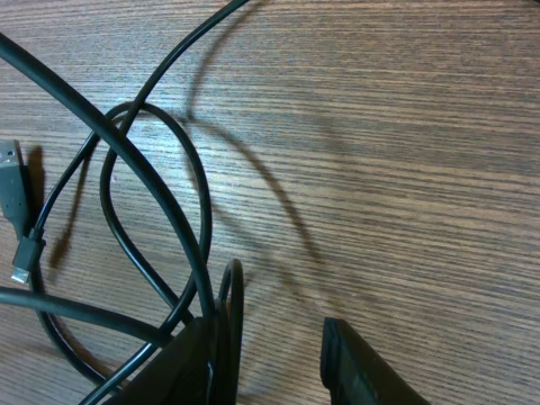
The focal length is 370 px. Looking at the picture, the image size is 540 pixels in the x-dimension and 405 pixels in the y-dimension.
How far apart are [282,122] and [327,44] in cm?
3.4

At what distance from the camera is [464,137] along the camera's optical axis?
0.404ft

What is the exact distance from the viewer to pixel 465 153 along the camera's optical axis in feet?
0.403

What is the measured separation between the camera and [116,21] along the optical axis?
0.560 feet

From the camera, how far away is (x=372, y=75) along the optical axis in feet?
0.437

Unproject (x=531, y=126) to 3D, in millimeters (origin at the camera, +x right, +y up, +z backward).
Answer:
(85, 25, -117)

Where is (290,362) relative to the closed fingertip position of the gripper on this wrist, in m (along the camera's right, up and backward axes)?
(0.008, -0.027, -0.046)

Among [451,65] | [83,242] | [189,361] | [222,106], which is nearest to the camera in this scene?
[189,361]

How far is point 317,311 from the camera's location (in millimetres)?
138

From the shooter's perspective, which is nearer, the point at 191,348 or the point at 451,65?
the point at 191,348

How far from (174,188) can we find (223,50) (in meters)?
0.062

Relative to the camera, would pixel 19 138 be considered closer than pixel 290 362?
No

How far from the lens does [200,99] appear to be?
0.155m

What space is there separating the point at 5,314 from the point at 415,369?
20.0 centimetres

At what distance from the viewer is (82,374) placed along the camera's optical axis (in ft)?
0.557

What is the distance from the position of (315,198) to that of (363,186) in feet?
0.061

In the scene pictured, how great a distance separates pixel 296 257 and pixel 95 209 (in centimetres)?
10.0

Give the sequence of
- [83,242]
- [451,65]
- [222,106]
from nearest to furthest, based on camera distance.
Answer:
[451,65]
[222,106]
[83,242]

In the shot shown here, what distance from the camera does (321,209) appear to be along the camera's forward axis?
0.138m

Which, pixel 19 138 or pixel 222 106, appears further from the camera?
pixel 19 138

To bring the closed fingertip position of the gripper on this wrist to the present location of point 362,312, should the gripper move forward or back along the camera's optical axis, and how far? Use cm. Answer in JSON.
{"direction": "forward", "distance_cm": 3.8}

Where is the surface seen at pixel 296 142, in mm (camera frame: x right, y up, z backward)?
(10, 23, -142)

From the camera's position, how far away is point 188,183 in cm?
15.7

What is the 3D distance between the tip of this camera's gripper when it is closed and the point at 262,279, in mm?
50

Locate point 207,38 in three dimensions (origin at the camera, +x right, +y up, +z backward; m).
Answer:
(-0.027, 0.070, -0.155)

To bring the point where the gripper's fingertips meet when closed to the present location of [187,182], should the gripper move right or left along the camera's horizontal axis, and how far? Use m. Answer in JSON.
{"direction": "left", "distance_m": 0.035}

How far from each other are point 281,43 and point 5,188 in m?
0.153
